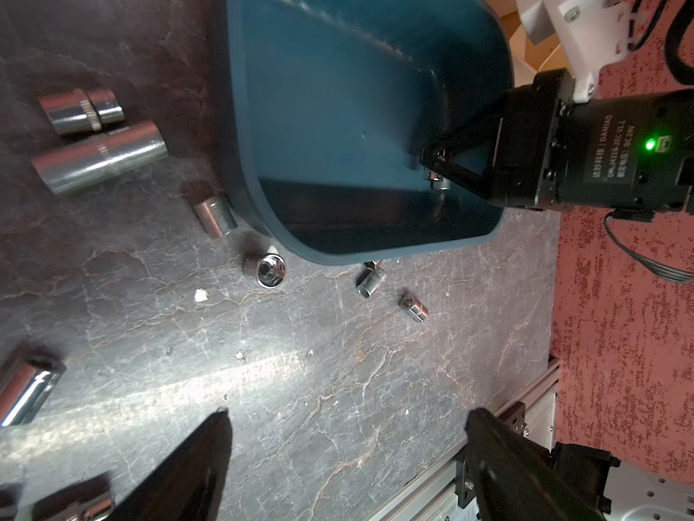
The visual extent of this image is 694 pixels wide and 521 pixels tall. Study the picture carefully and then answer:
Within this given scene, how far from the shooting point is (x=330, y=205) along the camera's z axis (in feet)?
0.708

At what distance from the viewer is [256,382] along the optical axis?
0.636 feet

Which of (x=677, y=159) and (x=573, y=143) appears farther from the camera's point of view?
(x=573, y=143)

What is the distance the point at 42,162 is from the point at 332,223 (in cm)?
15.0

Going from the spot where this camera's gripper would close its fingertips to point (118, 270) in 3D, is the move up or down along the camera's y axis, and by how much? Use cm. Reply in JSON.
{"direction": "up", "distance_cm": 4.5}

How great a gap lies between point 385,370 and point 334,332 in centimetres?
7.8

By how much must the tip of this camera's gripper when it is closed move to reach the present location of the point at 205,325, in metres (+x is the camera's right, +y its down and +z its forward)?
(-0.083, -0.014, 0.075)

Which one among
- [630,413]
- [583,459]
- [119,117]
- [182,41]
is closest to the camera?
[119,117]

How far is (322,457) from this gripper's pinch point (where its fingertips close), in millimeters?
172

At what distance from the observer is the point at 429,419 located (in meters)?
0.330

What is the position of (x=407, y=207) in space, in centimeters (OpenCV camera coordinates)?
(5.6, -4.6, 27.1)

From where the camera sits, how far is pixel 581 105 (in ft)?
0.548

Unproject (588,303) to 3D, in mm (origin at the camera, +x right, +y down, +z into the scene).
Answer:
(495, 82, 596)

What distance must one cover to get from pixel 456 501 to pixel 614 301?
0.474m

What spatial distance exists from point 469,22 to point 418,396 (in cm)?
32.1

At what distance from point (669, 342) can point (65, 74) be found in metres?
0.817

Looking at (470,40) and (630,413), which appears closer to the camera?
(470,40)

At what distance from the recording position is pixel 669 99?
14.3 centimetres

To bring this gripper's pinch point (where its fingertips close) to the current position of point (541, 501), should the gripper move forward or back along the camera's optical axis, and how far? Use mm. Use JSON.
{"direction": "back", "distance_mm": 35}

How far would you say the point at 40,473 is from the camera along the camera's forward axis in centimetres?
13.1

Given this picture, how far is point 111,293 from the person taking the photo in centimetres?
14.2

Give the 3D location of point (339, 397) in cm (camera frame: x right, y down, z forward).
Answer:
(-0.6, 10.5, 24.2)

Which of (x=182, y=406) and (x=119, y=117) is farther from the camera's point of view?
(x=182, y=406)

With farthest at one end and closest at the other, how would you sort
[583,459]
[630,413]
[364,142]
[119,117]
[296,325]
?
1. [630,413]
2. [583,459]
3. [364,142]
4. [296,325]
5. [119,117]

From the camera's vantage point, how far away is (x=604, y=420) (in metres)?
0.587

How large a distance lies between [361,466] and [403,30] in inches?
13.65

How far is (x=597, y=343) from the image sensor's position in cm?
58.9
